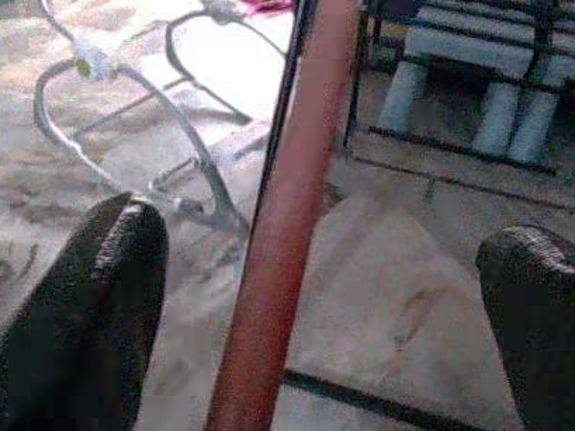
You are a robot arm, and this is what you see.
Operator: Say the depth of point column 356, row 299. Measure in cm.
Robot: Around 101.5 cm.
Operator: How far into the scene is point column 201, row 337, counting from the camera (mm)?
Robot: Around 918 mm.
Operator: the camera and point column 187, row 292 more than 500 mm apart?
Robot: Yes.
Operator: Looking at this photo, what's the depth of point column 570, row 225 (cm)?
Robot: Around 123.9 cm.
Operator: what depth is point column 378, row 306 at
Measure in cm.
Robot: Around 100.8 cm.
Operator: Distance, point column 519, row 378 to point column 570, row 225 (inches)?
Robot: Around 50.6 in.
